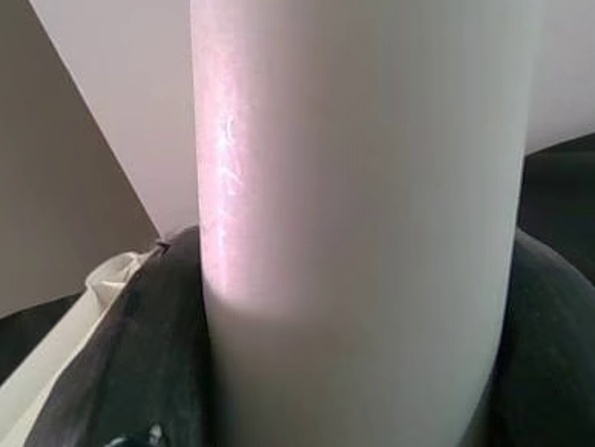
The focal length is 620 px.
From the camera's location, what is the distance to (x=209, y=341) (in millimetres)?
72

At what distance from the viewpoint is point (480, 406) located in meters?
0.069

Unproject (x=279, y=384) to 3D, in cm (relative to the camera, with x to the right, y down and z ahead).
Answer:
(-0.2, 1.7, 6.7)

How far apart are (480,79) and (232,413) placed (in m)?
0.045

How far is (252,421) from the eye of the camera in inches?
2.75

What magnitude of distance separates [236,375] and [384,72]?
3.6 cm

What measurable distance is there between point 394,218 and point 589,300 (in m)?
0.025

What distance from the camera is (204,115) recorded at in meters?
0.066

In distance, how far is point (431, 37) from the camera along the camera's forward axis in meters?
0.056

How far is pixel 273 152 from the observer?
0.197ft

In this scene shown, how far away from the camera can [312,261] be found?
6.2 cm

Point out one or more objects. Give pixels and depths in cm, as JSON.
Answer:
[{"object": "leg shaft", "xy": [367, 165], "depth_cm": 5.9}]

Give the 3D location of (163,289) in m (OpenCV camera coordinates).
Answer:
(-0.016, 0.008, 0.072)

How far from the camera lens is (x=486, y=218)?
6.3cm
